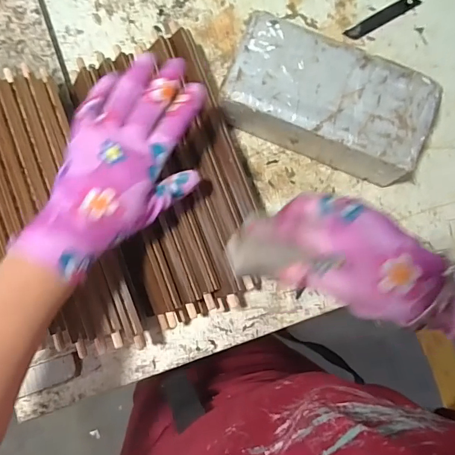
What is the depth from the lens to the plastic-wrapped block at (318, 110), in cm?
41.4
